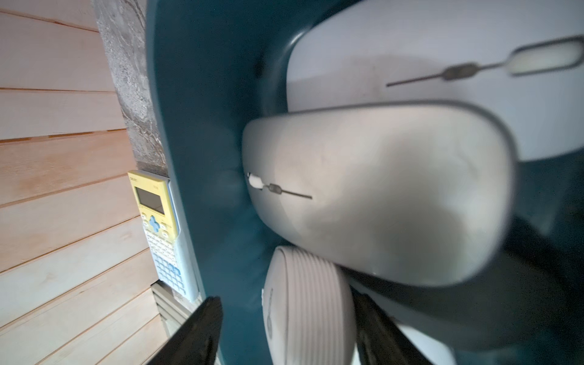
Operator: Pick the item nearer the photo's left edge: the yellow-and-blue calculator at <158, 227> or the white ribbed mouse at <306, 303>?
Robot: The yellow-and-blue calculator
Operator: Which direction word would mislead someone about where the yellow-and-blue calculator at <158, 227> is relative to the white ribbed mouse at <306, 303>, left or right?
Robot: Right
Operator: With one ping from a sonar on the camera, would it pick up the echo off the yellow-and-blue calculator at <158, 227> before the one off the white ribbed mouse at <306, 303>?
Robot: No
